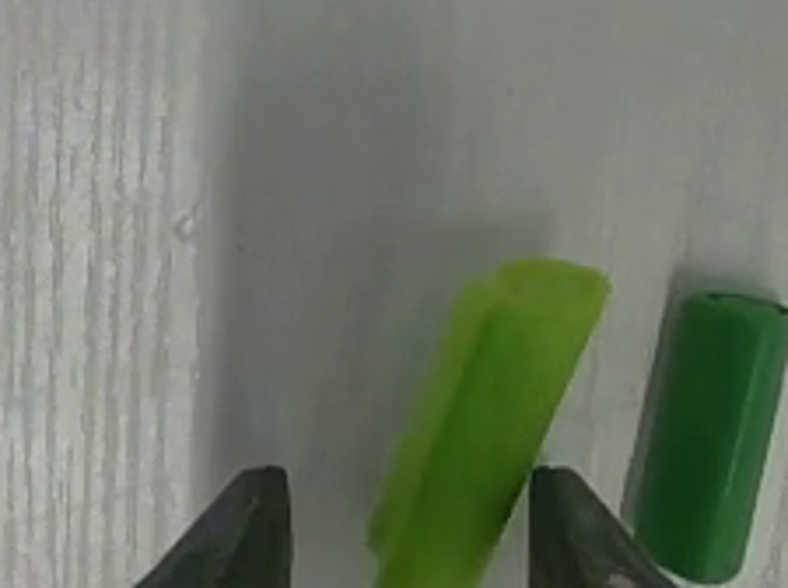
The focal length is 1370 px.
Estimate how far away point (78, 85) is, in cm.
14.3
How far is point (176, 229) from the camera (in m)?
0.147
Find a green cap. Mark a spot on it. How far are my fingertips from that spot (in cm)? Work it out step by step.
Where the fingertips would meet: at (406, 496), depth ≈ 14.9 cm
Green cap: at (520, 330), depth ≈ 13.8 cm
Ahead = object depth − fingertip depth = 13.8 − 14.9 = -1.1 cm
Right of the fingertips ≈ 1.2 cm
Down from the fingertips ≈ -1.8 cm
Straight-line distance = √(ahead² + right² + down²) = √((-1.1)² + 1.2² + (-1.8)²) = 2.4 cm
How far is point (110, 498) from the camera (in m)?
0.154
